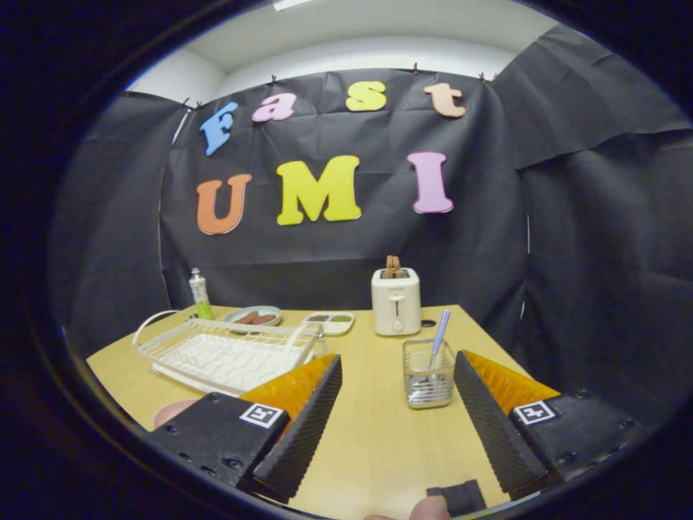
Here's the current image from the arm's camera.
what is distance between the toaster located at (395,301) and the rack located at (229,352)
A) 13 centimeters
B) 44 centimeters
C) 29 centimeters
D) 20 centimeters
B) 44 centimeters
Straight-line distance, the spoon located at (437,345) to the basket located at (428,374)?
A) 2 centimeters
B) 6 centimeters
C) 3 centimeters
B) 6 centimeters
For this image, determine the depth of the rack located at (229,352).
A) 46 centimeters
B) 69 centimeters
A) 46 centimeters
